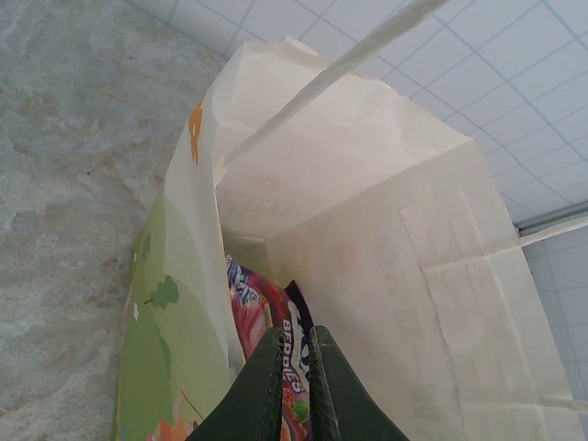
Prompt: quick q: the surface at (x=51, y=48) under 0.6 m from the cam? (yes/no)
Response: yes

Prompt: The surface at (x=79, y=117) from the surface at (x=553, y=257), distance?
Response: 0.938 m

Prompt: Let me know the depth of the surface at (x=545, y=286).
Response: 0.803 m

